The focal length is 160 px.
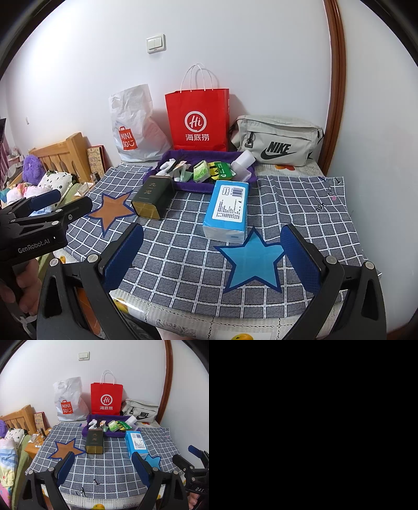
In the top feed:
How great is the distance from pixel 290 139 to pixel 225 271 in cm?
50.3

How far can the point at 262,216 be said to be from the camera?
0.400 m

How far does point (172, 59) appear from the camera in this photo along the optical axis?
54.6cm

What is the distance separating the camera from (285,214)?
15.38 inches

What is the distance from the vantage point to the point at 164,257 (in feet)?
1.032

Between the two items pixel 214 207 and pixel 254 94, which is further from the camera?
pixel 254 94

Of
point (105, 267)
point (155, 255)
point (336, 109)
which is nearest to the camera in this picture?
point (105, 267)

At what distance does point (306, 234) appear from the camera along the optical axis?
33.8 cm

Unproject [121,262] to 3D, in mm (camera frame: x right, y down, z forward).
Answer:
(-54, 50, 76)

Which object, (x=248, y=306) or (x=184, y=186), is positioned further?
(x=184, y=186)

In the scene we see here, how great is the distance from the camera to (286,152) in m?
0.562

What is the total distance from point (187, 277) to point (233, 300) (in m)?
0.104

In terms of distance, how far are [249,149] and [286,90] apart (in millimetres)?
320

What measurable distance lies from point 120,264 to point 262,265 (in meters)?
0.294

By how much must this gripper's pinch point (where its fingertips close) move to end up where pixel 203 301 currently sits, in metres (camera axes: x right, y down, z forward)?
(-0.018, 0.192, 0.104)

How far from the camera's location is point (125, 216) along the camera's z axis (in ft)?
1.362

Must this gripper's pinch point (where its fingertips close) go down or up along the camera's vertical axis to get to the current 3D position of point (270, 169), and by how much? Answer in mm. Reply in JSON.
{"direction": "up", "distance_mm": 71}

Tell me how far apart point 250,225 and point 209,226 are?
0.386ft

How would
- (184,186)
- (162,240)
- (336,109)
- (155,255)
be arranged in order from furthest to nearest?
1. (336,109)
2. (184,186)
3. (162,240)
4. (155,255)

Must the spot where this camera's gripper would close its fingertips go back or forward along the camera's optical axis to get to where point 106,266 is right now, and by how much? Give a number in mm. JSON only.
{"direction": "back", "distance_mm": 68}

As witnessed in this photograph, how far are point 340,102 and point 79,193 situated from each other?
4.695 ft

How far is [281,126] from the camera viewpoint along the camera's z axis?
0.546m

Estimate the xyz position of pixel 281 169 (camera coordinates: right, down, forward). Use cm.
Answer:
(26.5, -3.4, 58.1)

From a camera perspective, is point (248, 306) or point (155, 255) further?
point (155, 255)

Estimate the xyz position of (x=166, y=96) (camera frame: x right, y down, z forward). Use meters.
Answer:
(-0.179, -0.313, 0.545)

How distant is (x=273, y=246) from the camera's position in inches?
12.38

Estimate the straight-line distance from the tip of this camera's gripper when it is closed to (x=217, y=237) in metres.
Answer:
0.235
